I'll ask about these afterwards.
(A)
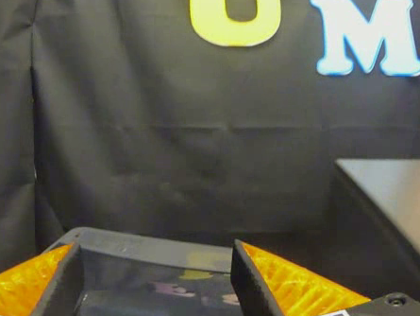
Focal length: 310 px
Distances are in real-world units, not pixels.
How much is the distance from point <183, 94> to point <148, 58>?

Roughly 160mm.

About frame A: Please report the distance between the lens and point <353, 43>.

Roughly 823mm from the viewpoint.

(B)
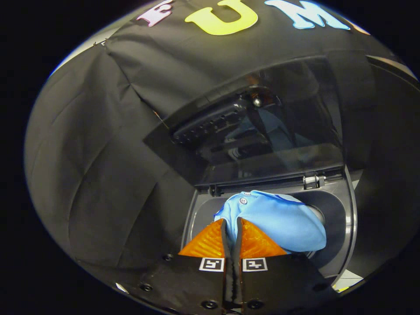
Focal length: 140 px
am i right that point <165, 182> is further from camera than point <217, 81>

yes

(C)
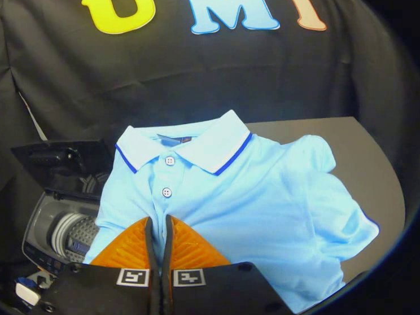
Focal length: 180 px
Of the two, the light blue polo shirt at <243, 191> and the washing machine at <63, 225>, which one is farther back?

Probably the washing machine.

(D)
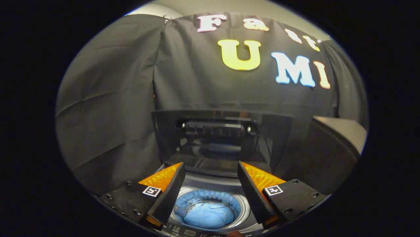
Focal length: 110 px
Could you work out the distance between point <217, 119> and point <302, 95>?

Just about 793mm.

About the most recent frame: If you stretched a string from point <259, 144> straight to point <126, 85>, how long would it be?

Estimated: 710mm.

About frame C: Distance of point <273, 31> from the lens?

Its depth is about 535mm.

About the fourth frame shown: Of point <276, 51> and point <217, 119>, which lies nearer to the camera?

Point <217, 119> is nearer the lens.

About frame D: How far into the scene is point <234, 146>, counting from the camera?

Point <234, 146> sits about 236mm away.

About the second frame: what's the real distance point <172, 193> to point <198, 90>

Looks like 608mm.

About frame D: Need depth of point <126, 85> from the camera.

Approximately 434mm.

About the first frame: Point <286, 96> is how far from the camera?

888mm.

